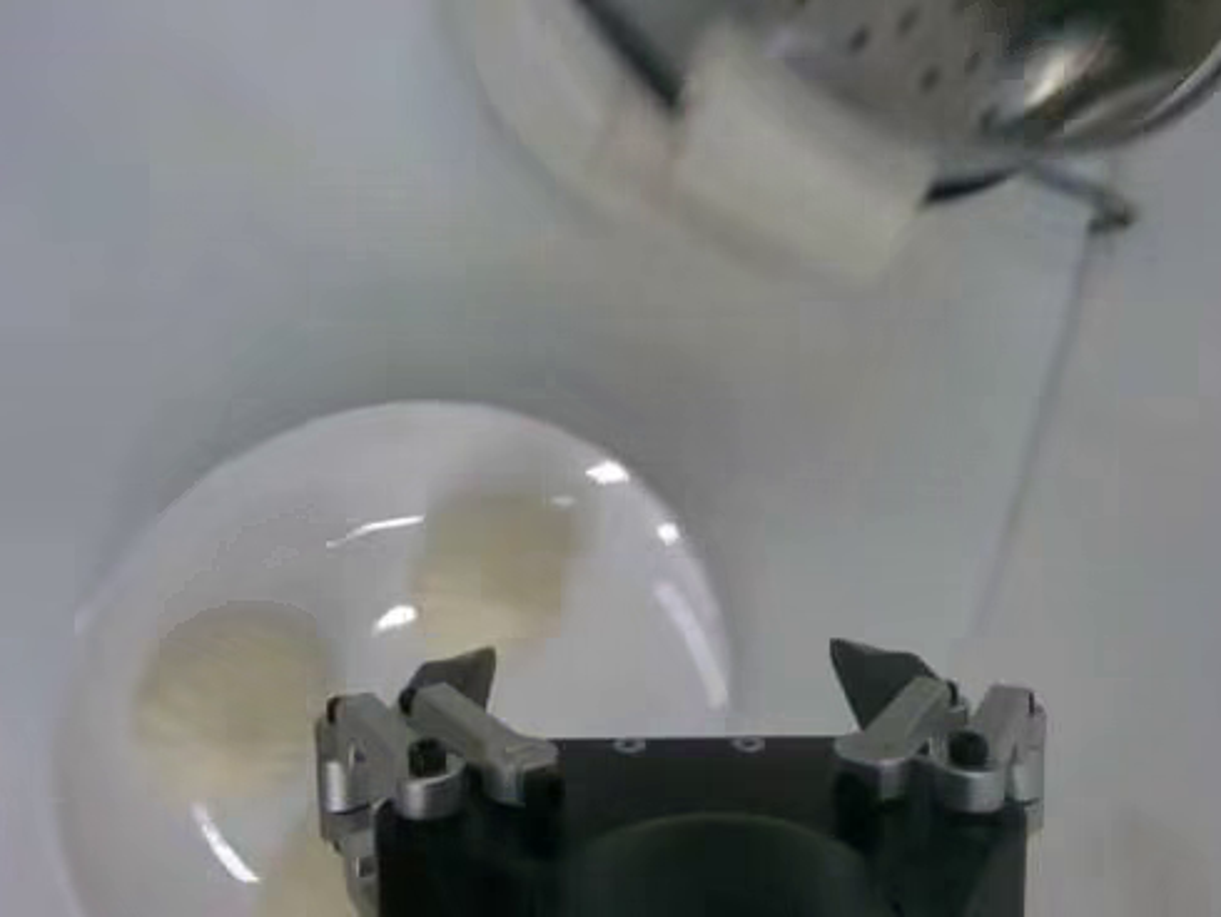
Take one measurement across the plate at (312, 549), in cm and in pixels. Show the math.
Physical size ≈ 28.8 cm
Opposite edges: (54, 763), (671, 513)
Apparent size = √((671 - 54)² + (763 - 513)²) = 666 px
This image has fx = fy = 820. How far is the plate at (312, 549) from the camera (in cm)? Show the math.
Distance from the camera = focal length × physical size / apparent size = 820 × 28.8 / 666 = 35.5 cm
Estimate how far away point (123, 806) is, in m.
0.353
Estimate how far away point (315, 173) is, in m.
0.371
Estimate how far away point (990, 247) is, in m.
0.508
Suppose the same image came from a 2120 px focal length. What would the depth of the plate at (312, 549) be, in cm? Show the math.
Distance from the camera = focal length × physical size / apparent size = 2120 × 28.8 / 666 = 91.7 cm
